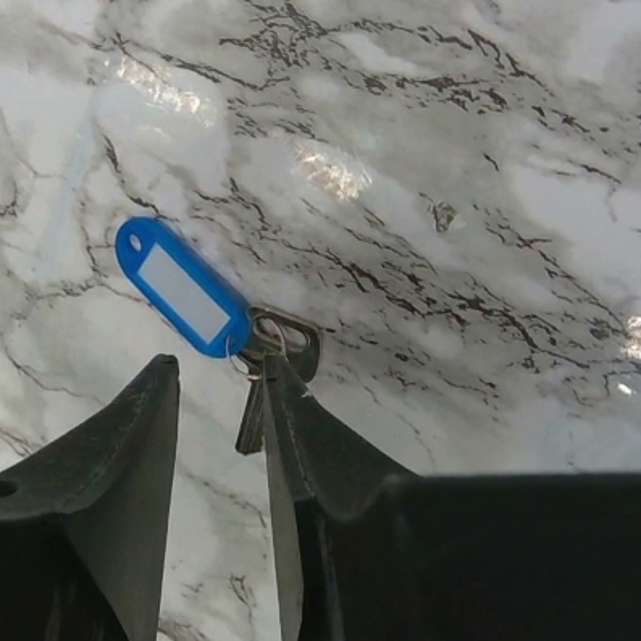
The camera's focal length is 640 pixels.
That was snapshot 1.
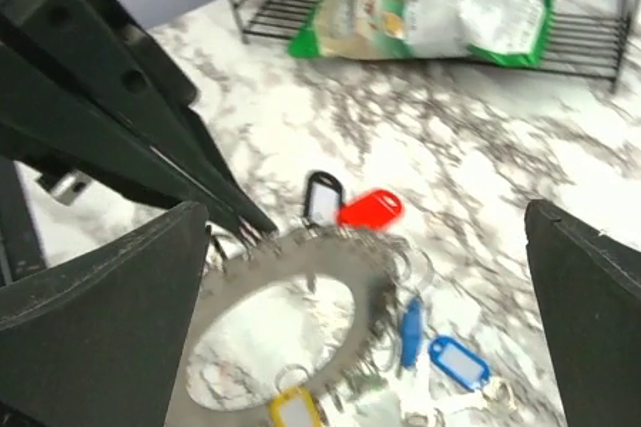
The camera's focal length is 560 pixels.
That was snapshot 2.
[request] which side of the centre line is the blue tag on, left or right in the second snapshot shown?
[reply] Right.
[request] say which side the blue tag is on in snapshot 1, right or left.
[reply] Left.
